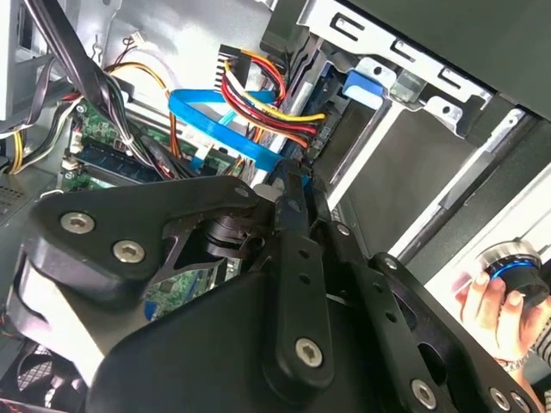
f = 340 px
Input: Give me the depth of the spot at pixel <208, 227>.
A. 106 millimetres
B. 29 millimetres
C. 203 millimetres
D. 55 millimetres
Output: A.
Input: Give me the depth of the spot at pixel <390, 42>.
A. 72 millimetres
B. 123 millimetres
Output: B.
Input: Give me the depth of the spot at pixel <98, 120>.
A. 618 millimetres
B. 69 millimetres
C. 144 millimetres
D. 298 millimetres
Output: D.
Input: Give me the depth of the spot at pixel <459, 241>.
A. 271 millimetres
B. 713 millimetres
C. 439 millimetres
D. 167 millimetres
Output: D.
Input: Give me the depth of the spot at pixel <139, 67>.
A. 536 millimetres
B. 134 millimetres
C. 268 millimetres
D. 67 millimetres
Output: C.
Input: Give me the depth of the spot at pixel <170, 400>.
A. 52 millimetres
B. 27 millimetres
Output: A.
